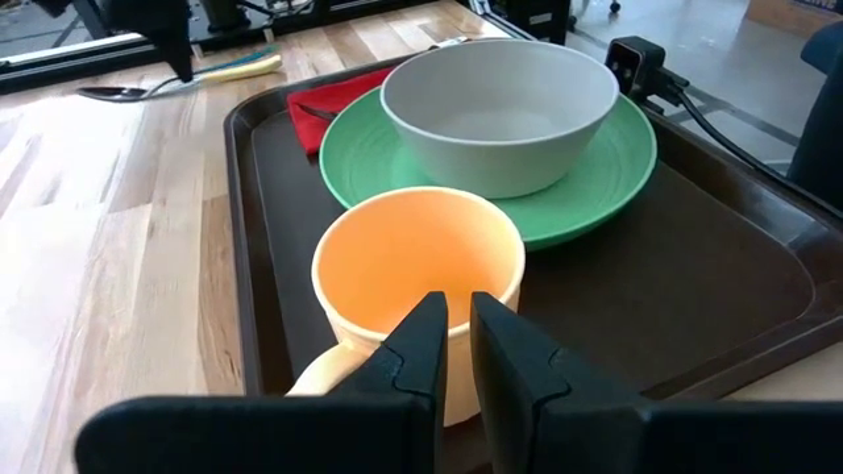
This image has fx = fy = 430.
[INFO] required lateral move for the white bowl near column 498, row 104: Right.
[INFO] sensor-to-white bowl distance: 39.7 centimeters.
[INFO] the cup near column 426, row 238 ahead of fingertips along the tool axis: 10.8 centimeters.
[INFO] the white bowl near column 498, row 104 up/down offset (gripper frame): Up: 3.9 centimeters.
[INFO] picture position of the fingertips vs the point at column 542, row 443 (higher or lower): Higher.
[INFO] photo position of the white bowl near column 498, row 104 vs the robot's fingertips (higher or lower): Higher.
